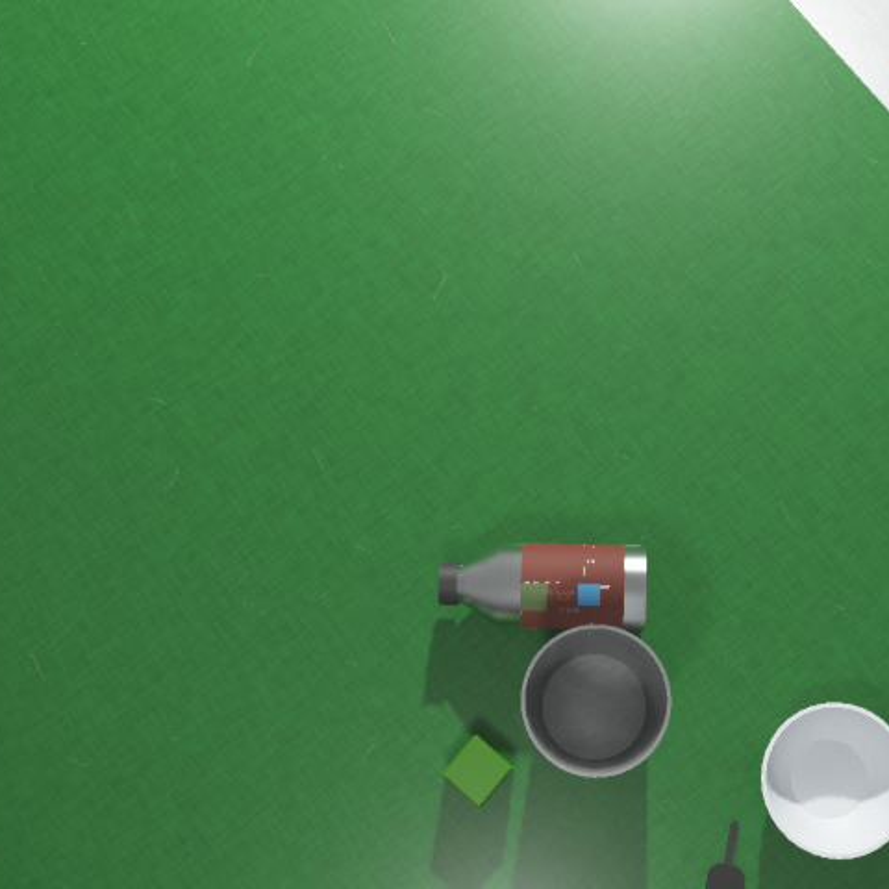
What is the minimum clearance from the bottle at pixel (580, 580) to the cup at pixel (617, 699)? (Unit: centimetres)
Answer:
1 centimetre
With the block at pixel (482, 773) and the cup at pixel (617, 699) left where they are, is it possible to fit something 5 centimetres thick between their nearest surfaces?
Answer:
No
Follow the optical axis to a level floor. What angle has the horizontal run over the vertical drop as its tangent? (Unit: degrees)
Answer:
14°
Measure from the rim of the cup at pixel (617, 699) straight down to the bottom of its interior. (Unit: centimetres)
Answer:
13 centimetres
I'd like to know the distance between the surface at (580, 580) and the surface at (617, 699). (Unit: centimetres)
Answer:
10 centimetres
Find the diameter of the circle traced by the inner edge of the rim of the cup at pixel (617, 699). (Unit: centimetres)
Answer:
9 centimetres
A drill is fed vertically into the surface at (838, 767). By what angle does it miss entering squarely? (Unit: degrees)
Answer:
0°
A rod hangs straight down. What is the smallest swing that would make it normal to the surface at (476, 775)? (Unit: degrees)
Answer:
0°
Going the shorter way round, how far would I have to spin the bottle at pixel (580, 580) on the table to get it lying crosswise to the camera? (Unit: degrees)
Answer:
2°
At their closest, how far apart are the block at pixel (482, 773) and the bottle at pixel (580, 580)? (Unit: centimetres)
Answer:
8 centimetres
